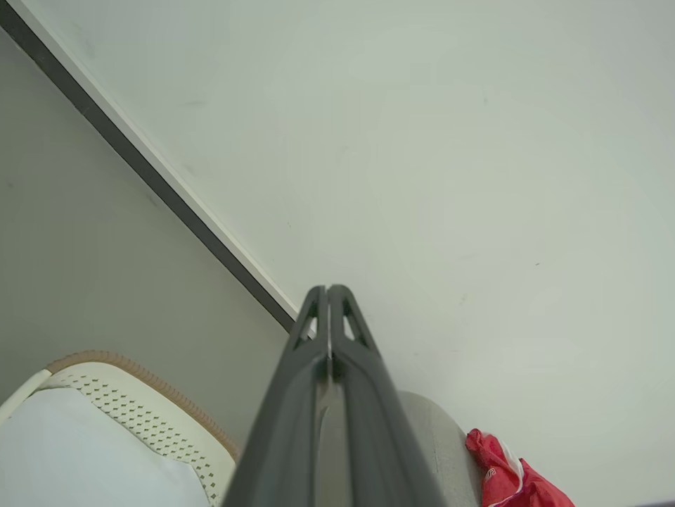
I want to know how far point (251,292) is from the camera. 83.6 cm
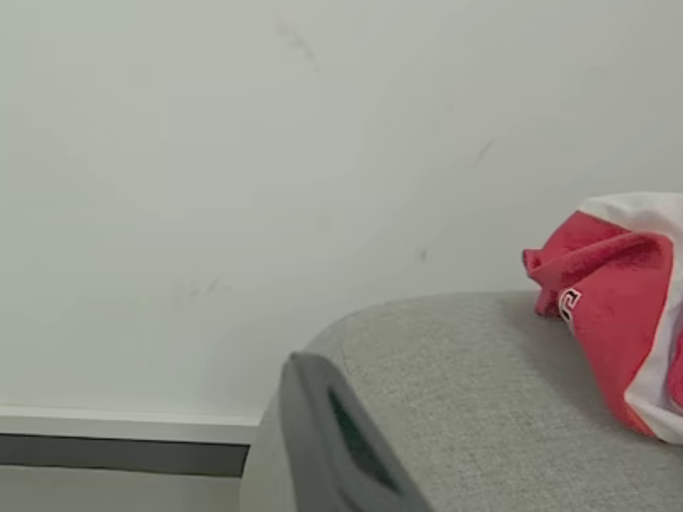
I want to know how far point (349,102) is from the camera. 68.1 cm
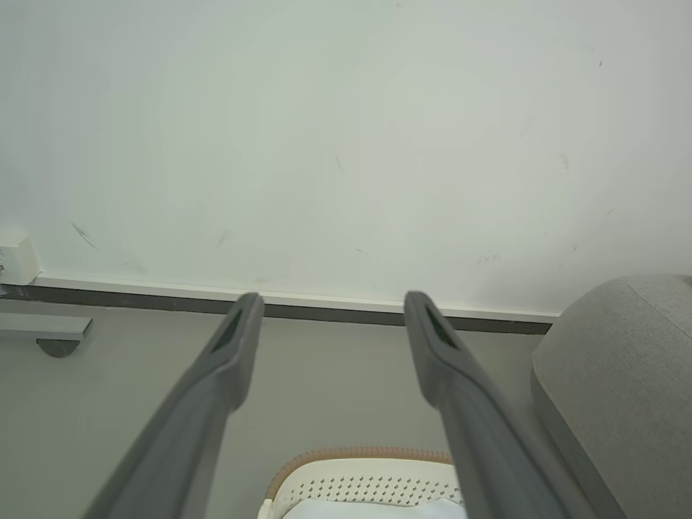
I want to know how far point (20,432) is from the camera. 48.6 cm
